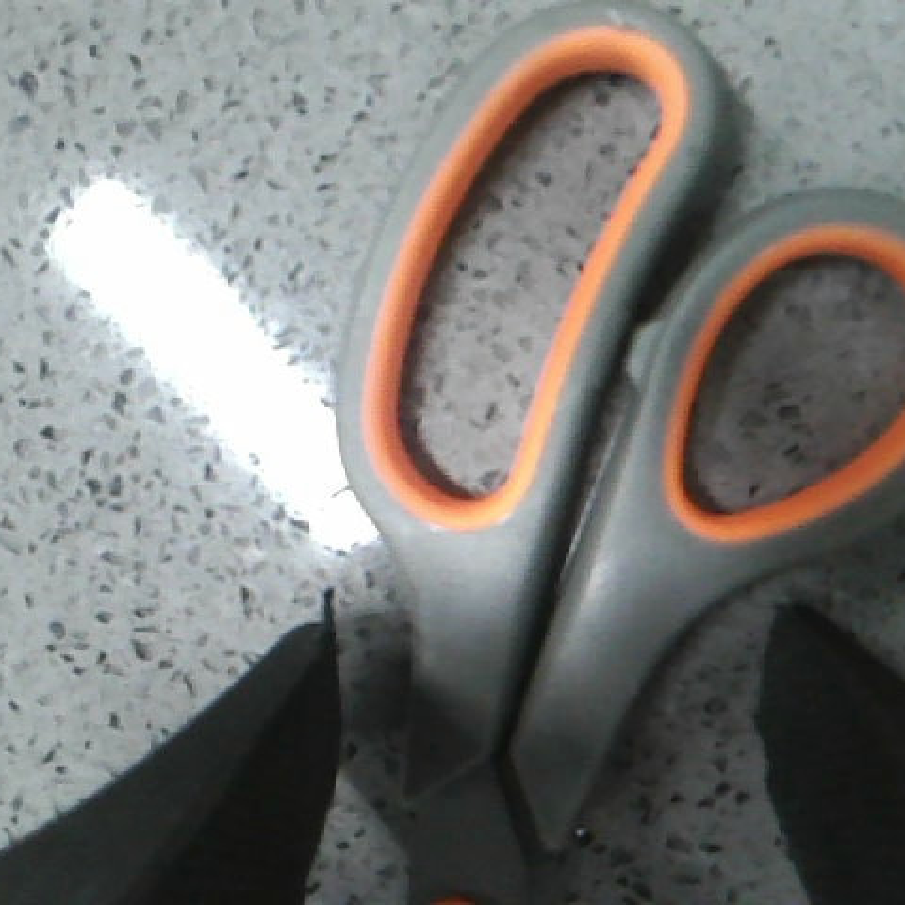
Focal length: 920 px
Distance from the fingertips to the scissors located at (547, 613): 0.4 inches.
